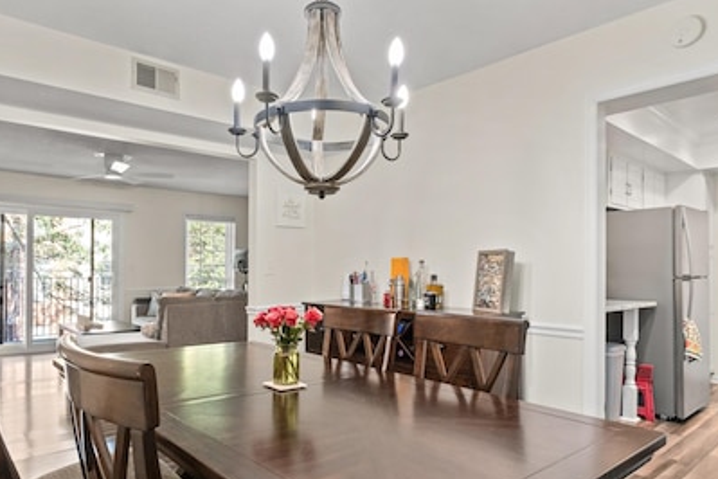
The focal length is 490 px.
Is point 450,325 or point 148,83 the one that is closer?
point 450,325

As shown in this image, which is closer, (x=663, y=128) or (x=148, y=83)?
(x=148, y=83)

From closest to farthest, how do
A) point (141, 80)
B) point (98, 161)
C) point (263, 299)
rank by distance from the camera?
point (141, 80), point (263, 299), point (98, 161)

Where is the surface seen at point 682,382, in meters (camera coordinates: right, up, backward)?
(2.47, -1.12, -4.01)

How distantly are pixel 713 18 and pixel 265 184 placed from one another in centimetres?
296

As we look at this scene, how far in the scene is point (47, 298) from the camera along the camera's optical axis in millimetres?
6416

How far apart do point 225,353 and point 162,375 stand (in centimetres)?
49

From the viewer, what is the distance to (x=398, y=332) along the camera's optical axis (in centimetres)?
324

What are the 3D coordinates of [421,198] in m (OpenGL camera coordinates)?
(0.44, 0.29, -3.70)

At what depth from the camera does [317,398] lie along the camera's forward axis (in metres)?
1.61

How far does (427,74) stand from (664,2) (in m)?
1.31

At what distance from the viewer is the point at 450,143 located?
354 centimetres

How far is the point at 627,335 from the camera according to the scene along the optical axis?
4.01 metres

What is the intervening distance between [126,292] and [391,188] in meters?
4.99

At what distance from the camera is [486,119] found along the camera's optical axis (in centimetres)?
334

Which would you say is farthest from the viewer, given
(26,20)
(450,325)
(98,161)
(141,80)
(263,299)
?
(98,161)

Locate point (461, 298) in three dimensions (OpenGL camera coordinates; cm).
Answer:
(68, -41, -341)

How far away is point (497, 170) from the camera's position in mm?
3260

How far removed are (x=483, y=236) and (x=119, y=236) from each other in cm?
578

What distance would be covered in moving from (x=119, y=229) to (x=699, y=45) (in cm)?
694

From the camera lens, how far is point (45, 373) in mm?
4970

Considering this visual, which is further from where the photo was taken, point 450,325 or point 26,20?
point 26,20

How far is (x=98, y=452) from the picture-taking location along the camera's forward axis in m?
0.99
